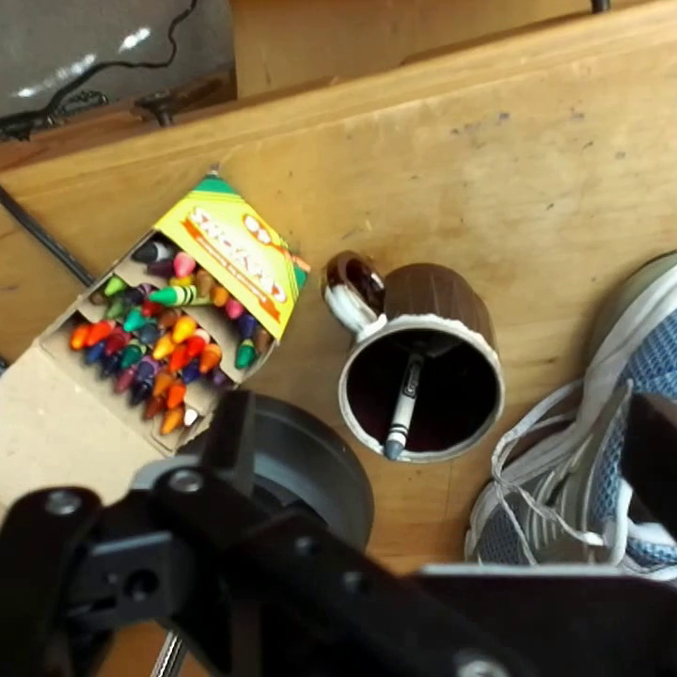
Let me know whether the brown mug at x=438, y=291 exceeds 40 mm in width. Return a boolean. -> true
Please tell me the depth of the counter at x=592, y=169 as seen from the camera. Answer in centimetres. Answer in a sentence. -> The counter at x=592, y=169 lies at roughly 33.2 cm from the camera.
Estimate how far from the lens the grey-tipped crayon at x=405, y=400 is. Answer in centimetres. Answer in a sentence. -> The camera sees the grey-tipped crayon at x=405, y=400 at a depth of 32.0 cm.
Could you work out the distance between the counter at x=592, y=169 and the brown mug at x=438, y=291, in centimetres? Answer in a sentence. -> In the real scene, the counter at x=592, y=169 and the brown mug at x=438, y=291 are separated by 9.8 cm, point to point.
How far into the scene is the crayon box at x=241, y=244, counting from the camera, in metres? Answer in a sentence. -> The camera is separated from the crayon box at x=241, y=244 by 0.332 m.
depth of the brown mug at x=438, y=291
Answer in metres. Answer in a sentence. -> The brown mug at x=438, y=291 appears at a camera distance of 0.319 m.
